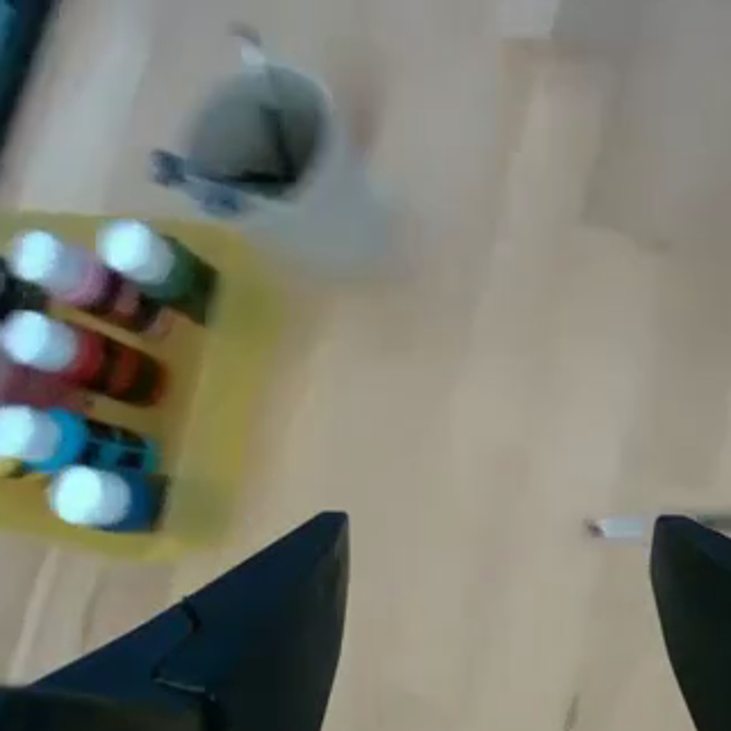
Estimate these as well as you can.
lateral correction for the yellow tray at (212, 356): Left.
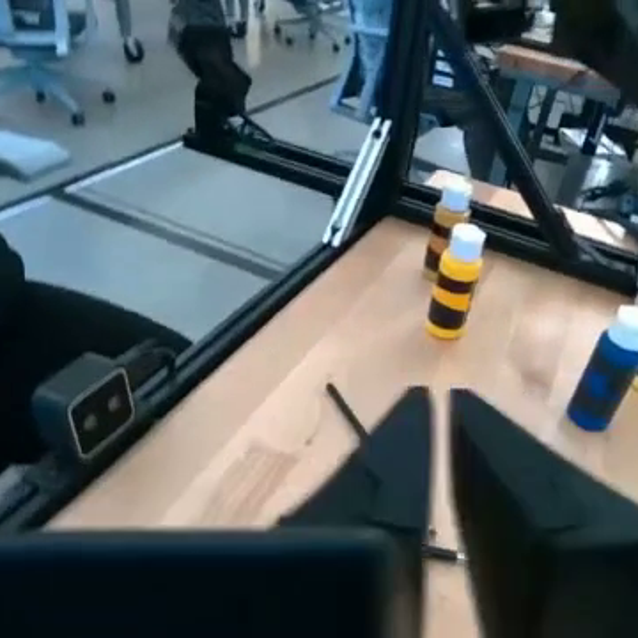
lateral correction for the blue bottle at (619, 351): Right.
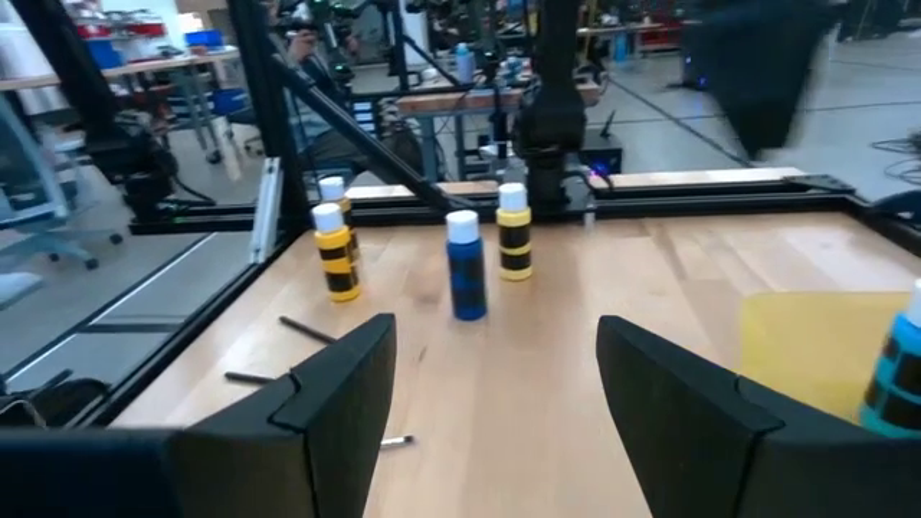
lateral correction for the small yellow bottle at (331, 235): Left.
